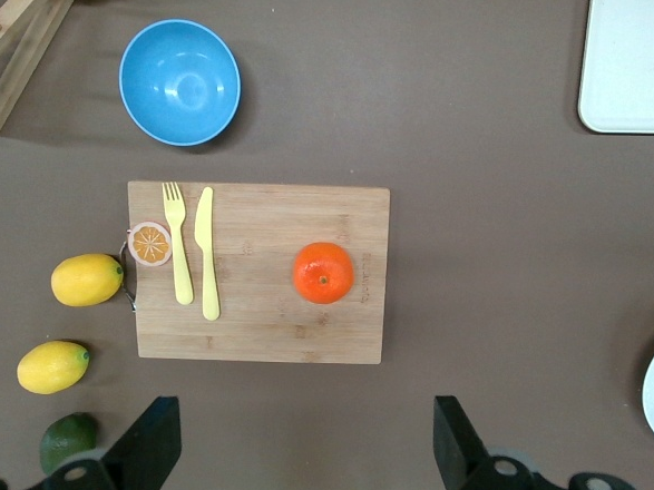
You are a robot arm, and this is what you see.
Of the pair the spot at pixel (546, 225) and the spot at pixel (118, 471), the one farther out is the spot at pixel (546, 225).
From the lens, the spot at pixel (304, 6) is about 513 mm away.
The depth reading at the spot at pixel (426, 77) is 526 mm.
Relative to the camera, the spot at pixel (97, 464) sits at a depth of 110 mm.
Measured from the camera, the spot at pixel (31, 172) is 553 mm away.
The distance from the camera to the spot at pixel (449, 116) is 535 mm.
